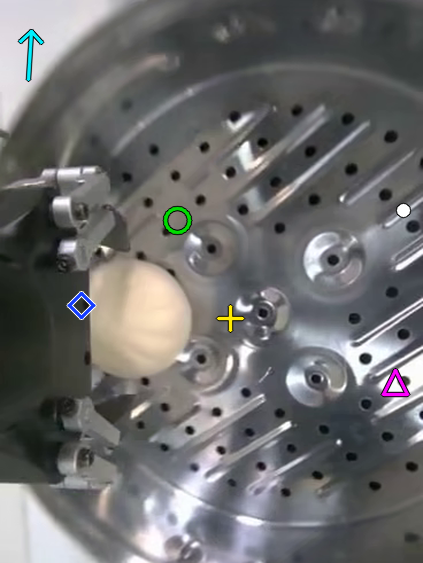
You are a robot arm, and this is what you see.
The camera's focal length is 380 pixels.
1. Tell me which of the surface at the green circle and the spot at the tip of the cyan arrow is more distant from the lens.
spot at the tip of the cyan arrow
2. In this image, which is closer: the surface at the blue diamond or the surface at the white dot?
surface at the blue diamond
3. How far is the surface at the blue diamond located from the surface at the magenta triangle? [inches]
6.8
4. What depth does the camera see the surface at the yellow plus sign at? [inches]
9.1
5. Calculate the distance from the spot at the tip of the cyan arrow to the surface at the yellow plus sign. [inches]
15.9
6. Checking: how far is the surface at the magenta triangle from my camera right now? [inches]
8.3
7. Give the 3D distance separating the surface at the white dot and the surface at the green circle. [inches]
5.0
